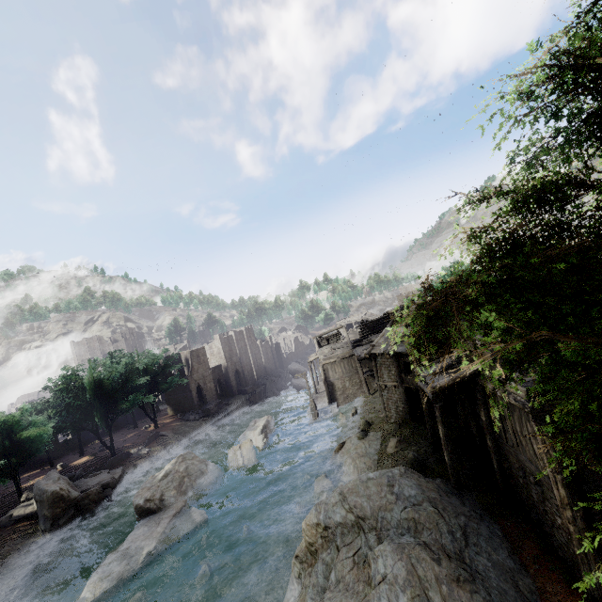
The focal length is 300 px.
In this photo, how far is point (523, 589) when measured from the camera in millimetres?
9109

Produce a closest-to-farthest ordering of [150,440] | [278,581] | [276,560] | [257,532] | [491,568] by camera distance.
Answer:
1. [491,568]
2. [278,581]
3. [276,560]
4. [257,532]
5. [150,440]

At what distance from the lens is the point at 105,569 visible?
17.7m

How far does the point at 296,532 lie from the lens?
58.5 ft

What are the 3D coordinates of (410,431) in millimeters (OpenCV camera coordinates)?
(8157, 9698, 22406)

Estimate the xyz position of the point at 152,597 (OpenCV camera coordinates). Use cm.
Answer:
(-801, 1604, 1627)

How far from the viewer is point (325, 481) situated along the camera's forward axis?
70.3ft

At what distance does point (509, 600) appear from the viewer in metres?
8.57

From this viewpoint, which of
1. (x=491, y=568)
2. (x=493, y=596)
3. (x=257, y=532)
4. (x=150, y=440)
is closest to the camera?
(x=493, y=596)

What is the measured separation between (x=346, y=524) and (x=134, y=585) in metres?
14.4

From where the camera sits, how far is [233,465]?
3127cm

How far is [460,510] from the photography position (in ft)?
40.3

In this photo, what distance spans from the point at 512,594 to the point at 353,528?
5.52 metres

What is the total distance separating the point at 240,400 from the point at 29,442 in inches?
1287

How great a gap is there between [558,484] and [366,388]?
30.0 meters

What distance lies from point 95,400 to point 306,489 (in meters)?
25.6

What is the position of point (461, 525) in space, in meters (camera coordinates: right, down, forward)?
(6.01, 8.41, 11.29)

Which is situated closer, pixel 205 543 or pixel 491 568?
pixel 491 568

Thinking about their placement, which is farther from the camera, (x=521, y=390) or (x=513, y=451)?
(x=513, y=451)

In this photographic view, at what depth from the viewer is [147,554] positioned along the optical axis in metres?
18.4

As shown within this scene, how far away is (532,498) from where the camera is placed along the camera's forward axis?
11.3 metres

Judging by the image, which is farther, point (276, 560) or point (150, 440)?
point (150, 440)

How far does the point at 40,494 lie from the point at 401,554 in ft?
93.5
